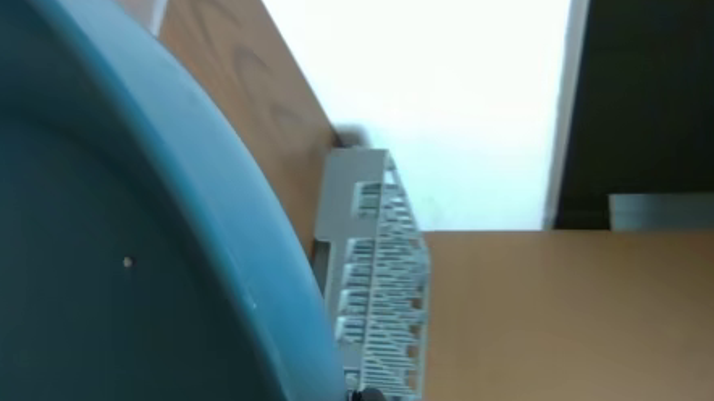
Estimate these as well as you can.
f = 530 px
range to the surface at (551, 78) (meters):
0.758
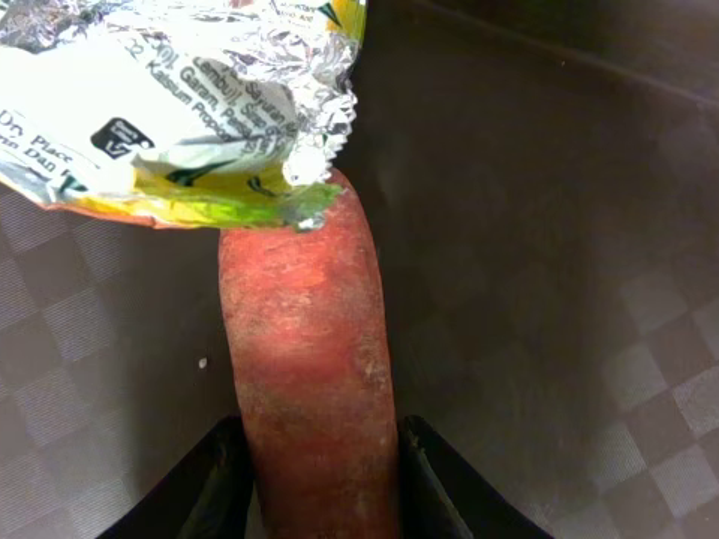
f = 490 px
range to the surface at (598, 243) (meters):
0.113
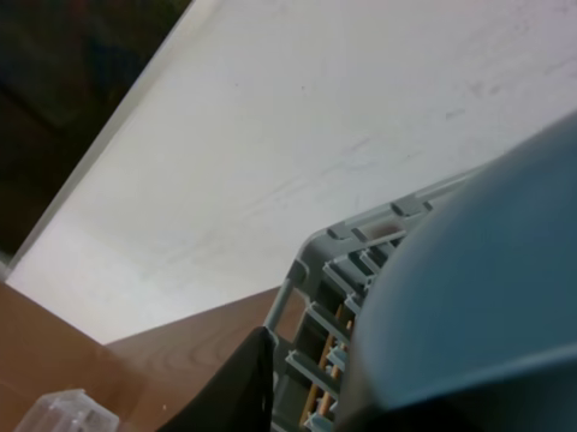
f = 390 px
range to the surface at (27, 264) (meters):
1.058
